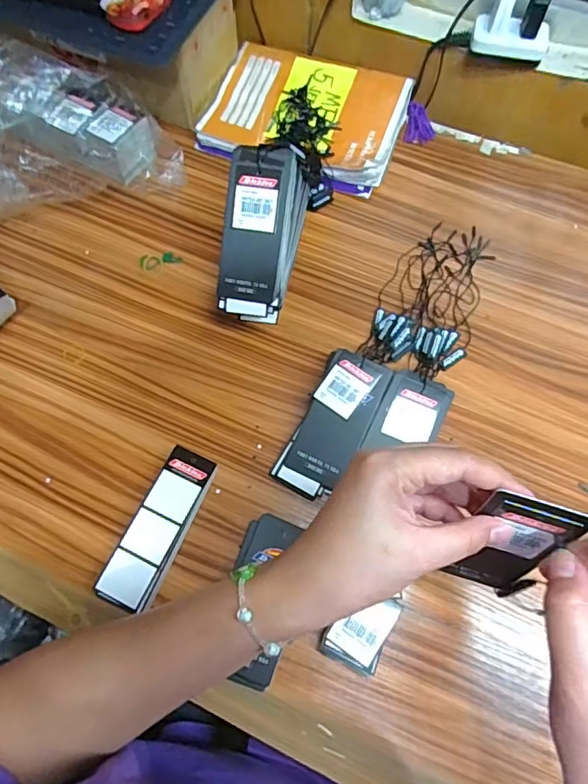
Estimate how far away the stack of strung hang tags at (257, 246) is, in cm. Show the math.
Endpoints: (273, 148), (252, 322)
Actual size ≈ 15.4 cm
Apparent size = √((273 − 252)² + (322 − 148)²) = 175 px
Focal length ≈ 510 px
Depth = focal length × actual size ÷ apparent size = 510 × 15.4 ÷ 175 = 44.9 cm
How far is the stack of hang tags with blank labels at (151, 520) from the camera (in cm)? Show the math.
Endpoints: (194, 452), (117, 605)
Actual size ≈ 13.3 cm
Apparent size = √((194 − 117)² + (605 − 452)²) = 171 px
Depth = focal length × actual size ÷ apparent size = 510 × 13.3 ÷ 171 = 39.7 cm
